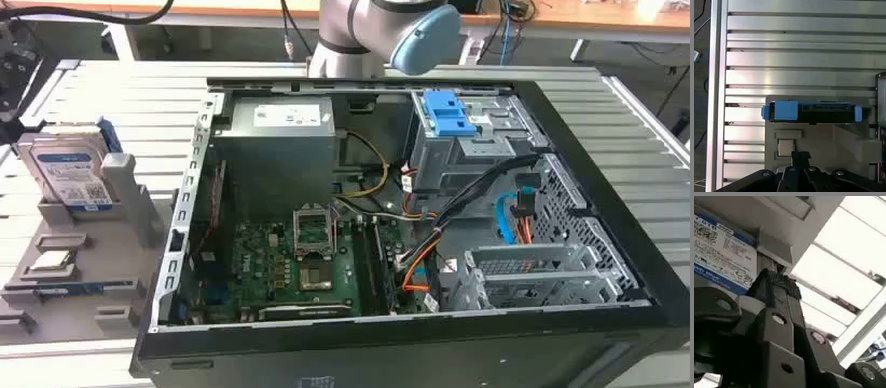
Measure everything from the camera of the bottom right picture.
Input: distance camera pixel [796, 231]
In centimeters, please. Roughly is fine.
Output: Somewhere near 32 centimeters.
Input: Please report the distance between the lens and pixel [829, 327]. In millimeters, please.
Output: I'd say 386 millimeters.
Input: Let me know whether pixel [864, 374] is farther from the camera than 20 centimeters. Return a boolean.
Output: False
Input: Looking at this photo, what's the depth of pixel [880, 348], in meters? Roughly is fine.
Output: I'd say 1.43 meters.
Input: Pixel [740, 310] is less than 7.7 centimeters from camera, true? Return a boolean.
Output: False
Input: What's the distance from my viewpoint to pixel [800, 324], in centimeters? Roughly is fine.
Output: Approximately 13 centimeters.
